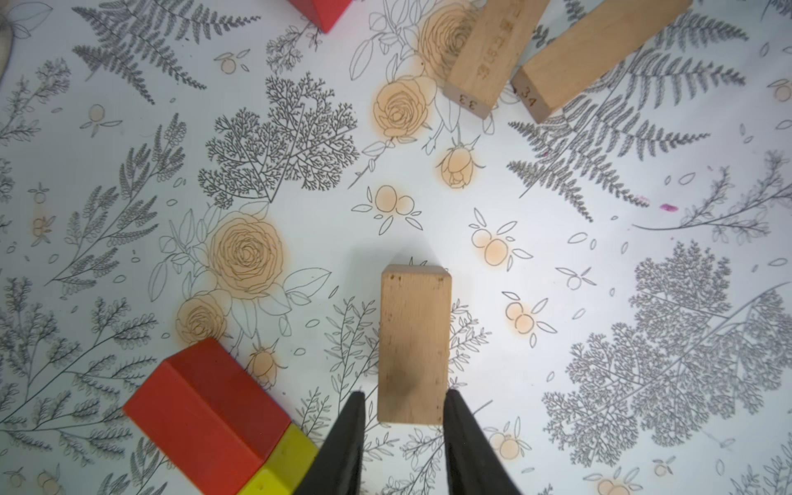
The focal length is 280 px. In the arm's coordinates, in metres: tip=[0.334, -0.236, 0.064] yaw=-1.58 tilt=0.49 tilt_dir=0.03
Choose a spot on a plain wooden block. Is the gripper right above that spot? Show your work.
Plain wooden block: at (415, 342)
Going straight down, the gripper lands at: (401, 378)
Offset right in the image ≈ 0.006 m
Offset up in the image ≈ 0.014 m
Image right, in the arm's axes = (cos(yaw), sin(yaw)) = (cos(-1.58), sin(-1.58)) = (-0.009, -1.000)
Image up, in the arm's axes = (-sin(yaw), cos(yaw)) = (1.000, -0.009)
Move = offset right × image right + offset up × image up = 0.006 × (-0.009, -1.000) + 0.014 × (1.000, -0.009) = (0.014, -0.006) m
New position = tip + move = (0.334, -0.236) + (0.014, -0.006) = (0.348, -0.242) m
Distance to move = √(0.014² + (-0.006)²) = 0.015 m
Lined up (within 0.02 m)? 0.015 < 0.02, so yes
